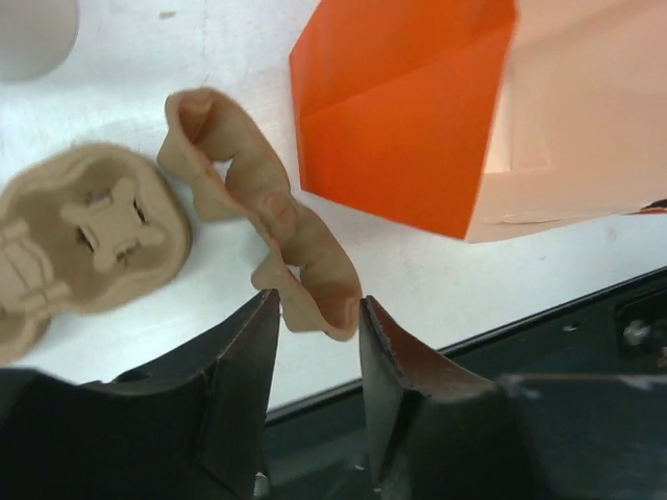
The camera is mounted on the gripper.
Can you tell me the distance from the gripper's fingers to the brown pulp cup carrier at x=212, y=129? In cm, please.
Looks like 22.0cm.

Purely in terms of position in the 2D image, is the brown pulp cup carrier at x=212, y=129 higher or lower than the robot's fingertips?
In the 2D image, the brown pulp cup carrier at x=212, y=129 appears higher than the robot's fingertips.

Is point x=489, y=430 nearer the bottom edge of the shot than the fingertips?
Yes.

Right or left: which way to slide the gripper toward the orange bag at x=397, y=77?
right

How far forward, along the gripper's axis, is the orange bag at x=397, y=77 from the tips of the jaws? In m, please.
That'd be 0.063m.

